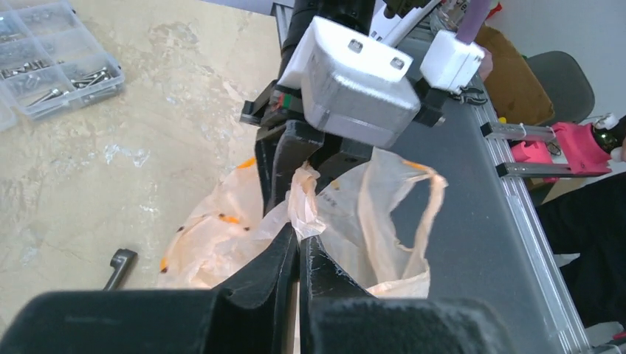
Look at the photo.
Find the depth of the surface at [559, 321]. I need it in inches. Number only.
25

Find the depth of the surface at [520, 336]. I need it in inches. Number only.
23

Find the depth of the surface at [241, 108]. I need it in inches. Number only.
22

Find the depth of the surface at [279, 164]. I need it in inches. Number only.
8

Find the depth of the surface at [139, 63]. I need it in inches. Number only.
21

